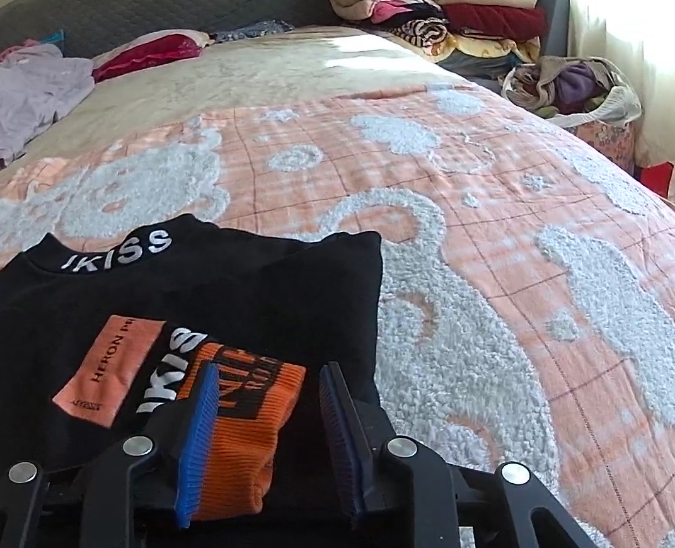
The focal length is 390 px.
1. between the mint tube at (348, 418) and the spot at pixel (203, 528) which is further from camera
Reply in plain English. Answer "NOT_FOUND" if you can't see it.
NOT_FOUND
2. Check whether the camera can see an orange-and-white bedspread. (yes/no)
Yes.
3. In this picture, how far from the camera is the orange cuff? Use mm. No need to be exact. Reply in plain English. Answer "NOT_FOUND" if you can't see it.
The camera is 140 mm from the orange cuff.
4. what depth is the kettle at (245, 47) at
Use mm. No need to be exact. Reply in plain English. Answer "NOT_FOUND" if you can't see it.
NOT_FOUND
